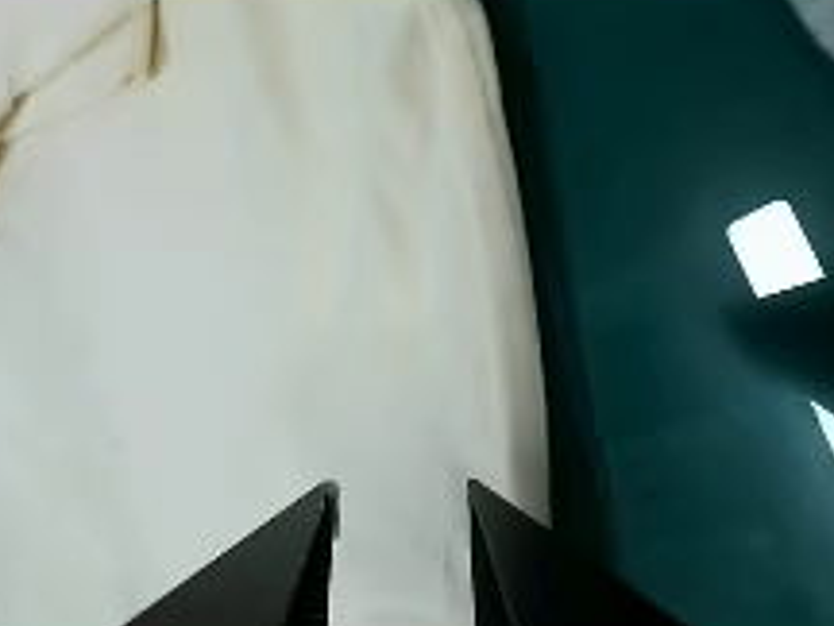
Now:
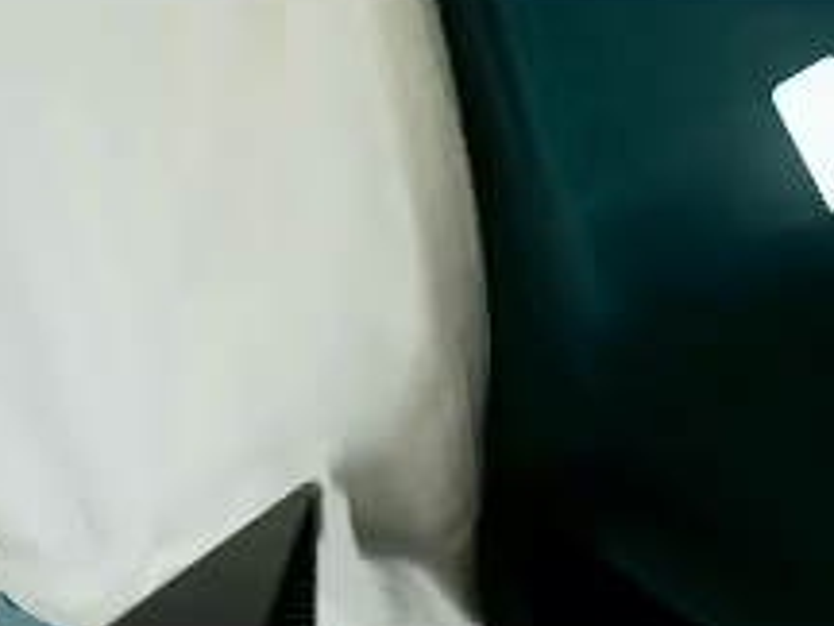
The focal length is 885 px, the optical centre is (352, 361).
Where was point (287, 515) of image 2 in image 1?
on the gripper
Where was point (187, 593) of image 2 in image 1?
on the gripper
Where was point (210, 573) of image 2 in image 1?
on the gripper
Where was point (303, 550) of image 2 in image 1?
on the gripper
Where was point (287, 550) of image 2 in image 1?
on the gripper
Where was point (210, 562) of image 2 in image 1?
on the gripper
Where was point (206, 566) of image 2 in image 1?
on the gripper
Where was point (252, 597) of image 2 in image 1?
on the gripper
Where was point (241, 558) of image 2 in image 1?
on the gripper
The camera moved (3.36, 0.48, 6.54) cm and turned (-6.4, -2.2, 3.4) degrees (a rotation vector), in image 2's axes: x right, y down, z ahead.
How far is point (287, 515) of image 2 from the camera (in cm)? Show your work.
In image 1: it moves with the camera, so can't triangulate
Depth by eye ~ 14.8 cm
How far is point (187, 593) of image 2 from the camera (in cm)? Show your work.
In image 1: it moves with the camera, so can't triangulate
Depth by eye ~ 12.1 cm
